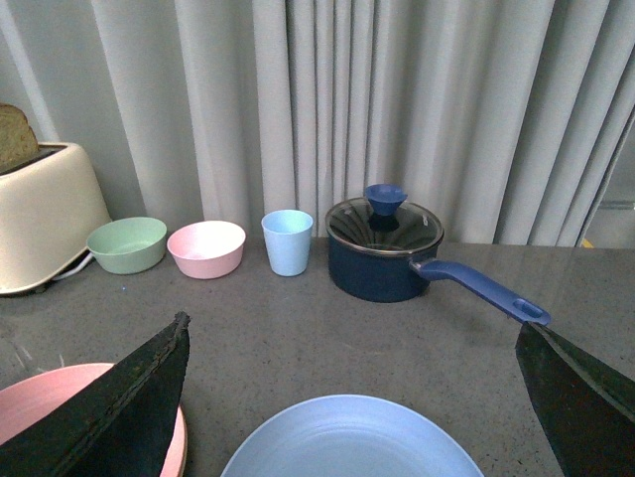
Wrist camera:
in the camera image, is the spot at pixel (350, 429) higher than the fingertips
No
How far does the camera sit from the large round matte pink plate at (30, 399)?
About 0.375m
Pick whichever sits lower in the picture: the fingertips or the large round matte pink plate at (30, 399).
The large round matte pink plate at (30, 399)
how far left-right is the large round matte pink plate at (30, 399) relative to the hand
0.285m to the left
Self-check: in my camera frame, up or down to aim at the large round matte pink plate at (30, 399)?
Down
